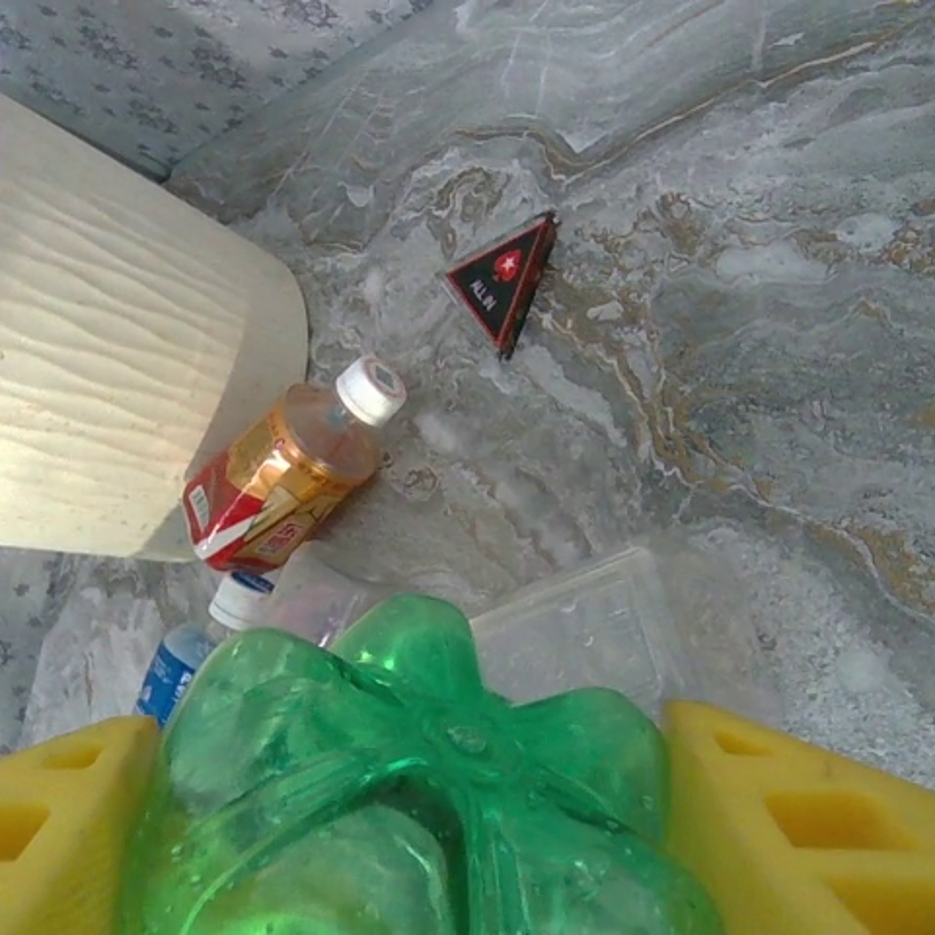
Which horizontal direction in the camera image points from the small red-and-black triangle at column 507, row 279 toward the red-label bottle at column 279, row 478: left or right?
left
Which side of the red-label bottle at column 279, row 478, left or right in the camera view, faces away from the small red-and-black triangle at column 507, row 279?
left
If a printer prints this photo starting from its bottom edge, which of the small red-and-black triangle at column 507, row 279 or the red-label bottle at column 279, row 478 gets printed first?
the red-label bottle
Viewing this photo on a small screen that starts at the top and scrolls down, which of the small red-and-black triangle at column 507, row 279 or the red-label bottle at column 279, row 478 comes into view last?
the red-label bottle
